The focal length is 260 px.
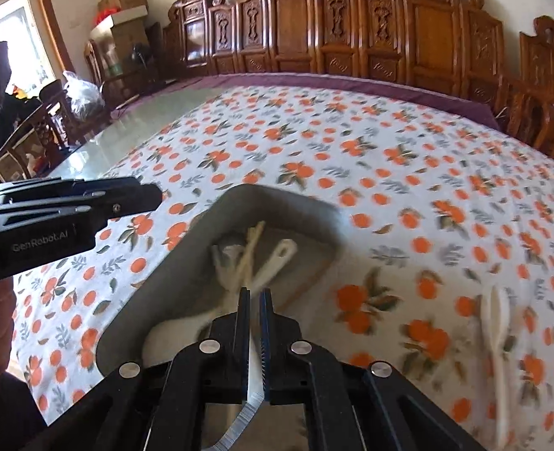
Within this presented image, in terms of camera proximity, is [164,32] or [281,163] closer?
[281,163]

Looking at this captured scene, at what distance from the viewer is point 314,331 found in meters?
0.189

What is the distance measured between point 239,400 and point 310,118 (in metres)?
0.468

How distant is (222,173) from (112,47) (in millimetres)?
1816

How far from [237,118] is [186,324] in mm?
438

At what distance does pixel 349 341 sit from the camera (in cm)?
18.0

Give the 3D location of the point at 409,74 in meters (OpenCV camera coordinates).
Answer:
(0.608, -0.671, 0.890)

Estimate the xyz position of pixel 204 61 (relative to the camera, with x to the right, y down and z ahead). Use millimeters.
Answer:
(-450, -1086, 1388)

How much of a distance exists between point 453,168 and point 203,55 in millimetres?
1649

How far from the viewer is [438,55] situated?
763 millimetres

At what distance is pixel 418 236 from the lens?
0.784 feet

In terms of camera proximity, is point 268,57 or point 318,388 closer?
point 318,388

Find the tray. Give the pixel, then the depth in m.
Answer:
[297,203], 0.227 m

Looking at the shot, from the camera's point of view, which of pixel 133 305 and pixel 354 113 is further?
pixel 354 113

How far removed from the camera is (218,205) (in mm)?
229

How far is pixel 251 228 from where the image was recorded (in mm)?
255

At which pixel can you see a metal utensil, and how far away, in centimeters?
(243, 419), 14.1 centimeters

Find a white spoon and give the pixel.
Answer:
(499, 327)

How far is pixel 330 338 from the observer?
18.3cm

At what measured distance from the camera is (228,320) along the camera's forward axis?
9.6 cm
